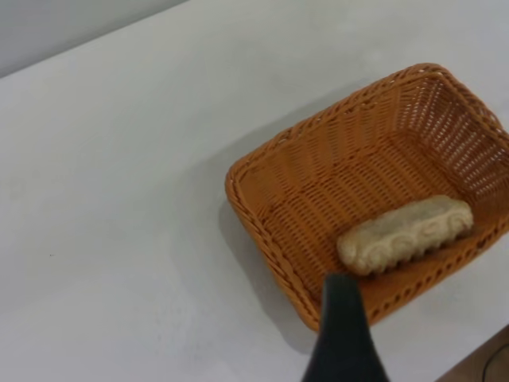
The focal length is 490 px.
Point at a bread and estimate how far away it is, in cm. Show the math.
Position in the image: (406, 235)
Opposite edges: (341, 260), (469, 206)
Size in pixels = sqrt((469 - 341)^2 + (260 - 206)^2) = 139 px
Actual size ≈ 14.8 cm
Depth = focal length * actual size / size in pixels = 490 * 14.8 / 139 = 52.2 cm
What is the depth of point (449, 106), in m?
0.558
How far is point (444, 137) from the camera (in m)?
0.581
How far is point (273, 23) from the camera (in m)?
0.691
